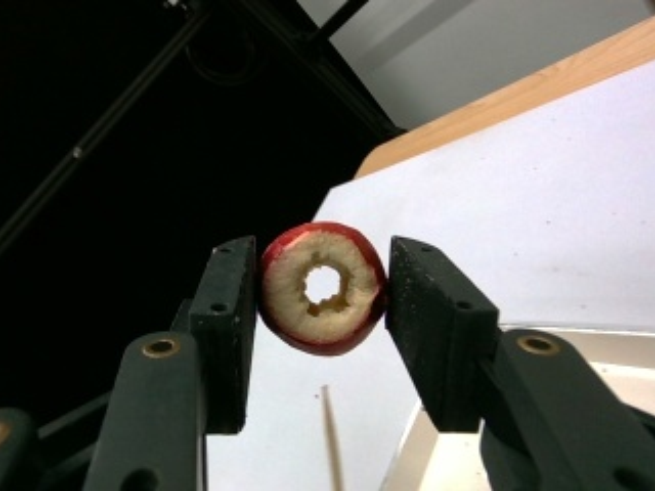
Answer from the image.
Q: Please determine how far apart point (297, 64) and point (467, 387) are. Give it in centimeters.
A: Approximately 147.0 centimeters.
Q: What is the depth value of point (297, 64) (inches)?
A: Approximately 55.6 inches.
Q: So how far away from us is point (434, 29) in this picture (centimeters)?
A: Approximately 151.6 centimeters.
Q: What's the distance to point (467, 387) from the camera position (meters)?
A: Approximately 0.077 meters.
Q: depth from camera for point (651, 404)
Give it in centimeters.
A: Approximately 19.3 centimeters.
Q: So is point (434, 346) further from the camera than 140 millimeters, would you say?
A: No.
